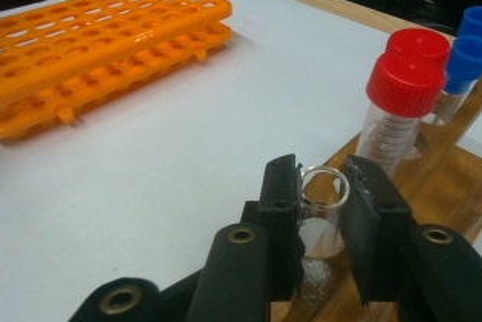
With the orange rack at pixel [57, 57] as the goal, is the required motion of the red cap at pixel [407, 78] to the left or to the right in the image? Left
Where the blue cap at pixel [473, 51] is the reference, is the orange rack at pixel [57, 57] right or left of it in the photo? Left
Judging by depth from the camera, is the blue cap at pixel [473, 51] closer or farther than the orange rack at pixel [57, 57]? Closer
